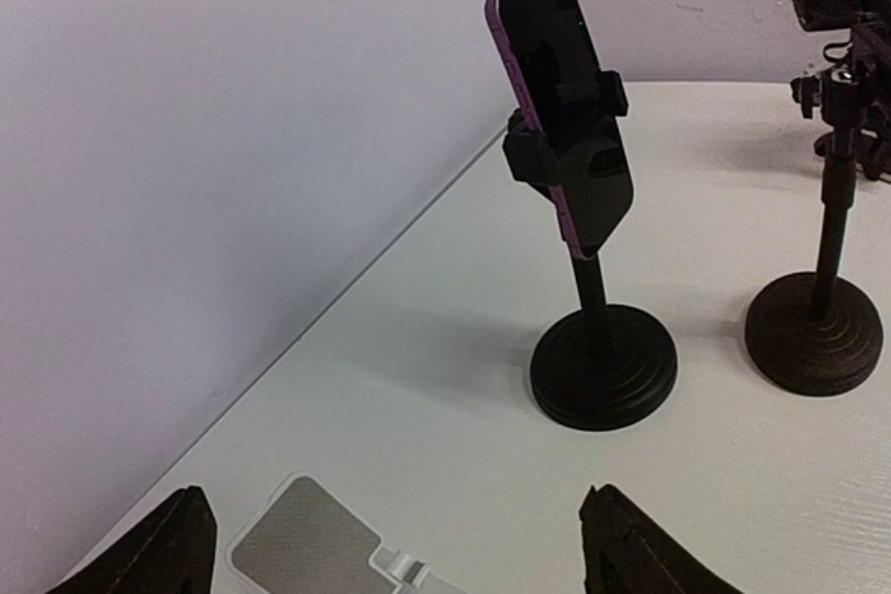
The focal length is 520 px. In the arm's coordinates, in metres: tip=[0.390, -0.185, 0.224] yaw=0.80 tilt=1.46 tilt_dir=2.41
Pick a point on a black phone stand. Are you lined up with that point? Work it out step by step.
Black phone stand: pixel (606, 362)
Spot straight below the gripper: below the picture
Offset right in the picture: about 0.084 m
Offset up in the picture: about 0.200 m
Picture right, in the arm's axes = (cos(yaw), sin(yaw)) = (cos(0.80), sin(0.80)) = (0.697, 0.717)
Picture up, in the arm's axes = (-sin(yaw), cos(yaw)) = (-0.717, 0.697)
Move = offset right * picture right + offset up * picture up = 0.084 * (0.697, 0.717) + 0.200 * (-0.717, 0.697) = (-0.085, 0.200) m
Target = tip + move = (0.390, -0.185) + (-0.085, 0.200) = (0.305, 0.015) m
Distance to move = sqrt((-0.085)^2 + 0.200^2) = 0.217 m
Lined up (within 0.02 m)? 0.217 >= 0.02, so no
